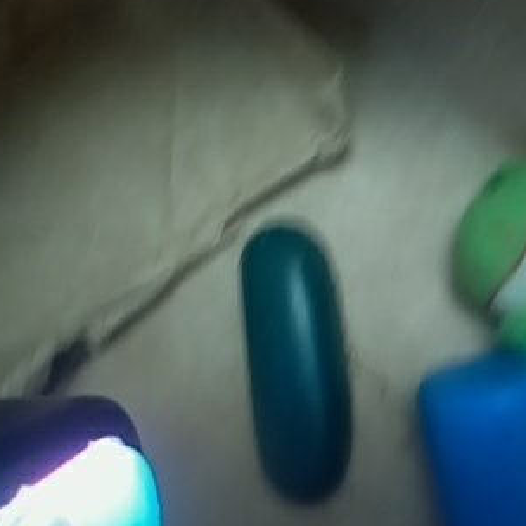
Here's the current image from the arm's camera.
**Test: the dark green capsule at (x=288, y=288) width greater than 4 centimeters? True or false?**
false

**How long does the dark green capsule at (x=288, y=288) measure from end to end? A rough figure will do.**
7 centimeters

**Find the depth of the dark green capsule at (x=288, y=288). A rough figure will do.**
15 centimeters

